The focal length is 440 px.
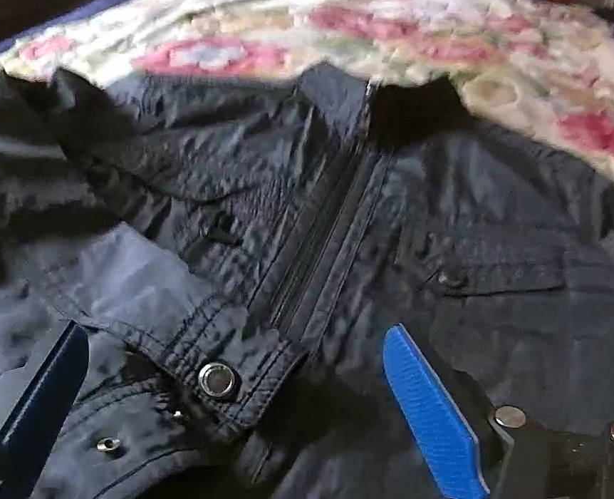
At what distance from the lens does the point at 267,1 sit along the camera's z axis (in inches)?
32.62

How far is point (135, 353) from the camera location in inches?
7.23

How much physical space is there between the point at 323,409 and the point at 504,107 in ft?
1.414

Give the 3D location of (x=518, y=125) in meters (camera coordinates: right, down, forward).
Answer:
(0.237, -0.128, 0.438)

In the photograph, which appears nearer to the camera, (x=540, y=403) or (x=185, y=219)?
(x=540, y=403)

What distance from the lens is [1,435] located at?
0.062 m

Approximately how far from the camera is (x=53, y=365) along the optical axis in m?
0.085

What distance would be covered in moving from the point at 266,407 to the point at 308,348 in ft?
0.150

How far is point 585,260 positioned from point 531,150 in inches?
5.31

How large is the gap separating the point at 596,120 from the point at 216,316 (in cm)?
54.4

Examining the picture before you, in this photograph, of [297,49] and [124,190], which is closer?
[124,190]

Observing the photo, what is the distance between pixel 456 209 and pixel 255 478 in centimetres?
22.6

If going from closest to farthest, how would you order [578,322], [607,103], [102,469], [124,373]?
[102,469]
[124,373]
[578,322]
[607,103]

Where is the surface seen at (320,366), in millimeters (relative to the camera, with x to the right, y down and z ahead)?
(7, 56, 212)

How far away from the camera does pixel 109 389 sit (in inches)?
6.58

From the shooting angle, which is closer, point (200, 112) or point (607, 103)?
point (200, 112)

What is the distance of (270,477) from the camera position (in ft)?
0.541

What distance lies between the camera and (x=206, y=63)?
1.720ft

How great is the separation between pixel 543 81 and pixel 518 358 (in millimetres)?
520

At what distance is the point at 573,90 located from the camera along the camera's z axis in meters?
0.551

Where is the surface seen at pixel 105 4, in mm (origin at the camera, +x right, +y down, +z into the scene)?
(-445, -559, 831)

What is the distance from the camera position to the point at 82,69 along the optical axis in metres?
0.518

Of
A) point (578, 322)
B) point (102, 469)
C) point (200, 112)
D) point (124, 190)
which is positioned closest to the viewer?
point (102, 469)
